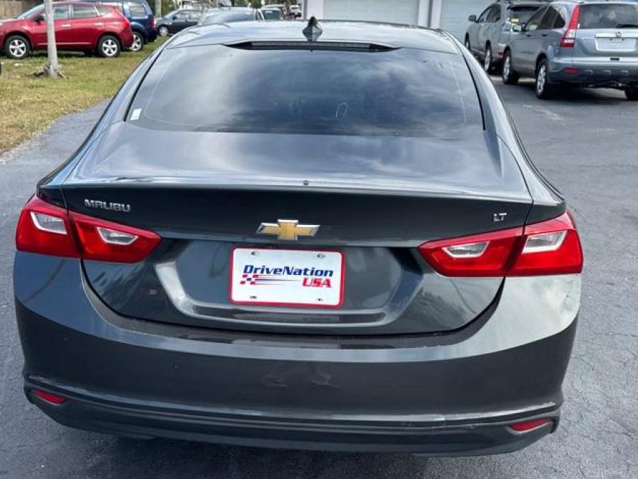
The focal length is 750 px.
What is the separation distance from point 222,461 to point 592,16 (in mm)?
13041

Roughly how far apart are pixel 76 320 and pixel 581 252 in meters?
1.57

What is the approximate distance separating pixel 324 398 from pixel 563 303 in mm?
793

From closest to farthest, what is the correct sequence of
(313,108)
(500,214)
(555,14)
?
(500,214) < (313,108) < (555,14)

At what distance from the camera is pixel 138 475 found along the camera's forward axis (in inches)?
110

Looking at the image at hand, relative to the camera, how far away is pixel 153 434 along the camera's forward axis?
92.6 inches

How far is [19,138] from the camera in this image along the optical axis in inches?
362

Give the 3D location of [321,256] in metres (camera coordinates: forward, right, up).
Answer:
(2.20, 0.01, -0.05)

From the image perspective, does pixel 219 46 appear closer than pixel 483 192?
No

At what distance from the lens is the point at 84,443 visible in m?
2.98

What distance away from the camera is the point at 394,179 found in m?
2.31

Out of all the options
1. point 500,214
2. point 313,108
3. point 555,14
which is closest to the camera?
point 500,214

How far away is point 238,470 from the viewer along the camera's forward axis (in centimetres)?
285

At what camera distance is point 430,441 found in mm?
2274

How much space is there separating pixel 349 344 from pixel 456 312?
331mm

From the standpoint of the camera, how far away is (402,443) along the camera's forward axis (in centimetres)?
226

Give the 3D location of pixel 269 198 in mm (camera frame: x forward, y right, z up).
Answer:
(2177, -144, 118)

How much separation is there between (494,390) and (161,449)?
1409mm

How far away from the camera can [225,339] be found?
223 cm

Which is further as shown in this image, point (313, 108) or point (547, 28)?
point (547, 28)

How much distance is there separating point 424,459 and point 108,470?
1.24m

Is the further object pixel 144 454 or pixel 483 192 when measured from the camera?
pixel 144 454

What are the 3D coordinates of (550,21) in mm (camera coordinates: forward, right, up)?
(14532, 4391, 4128)
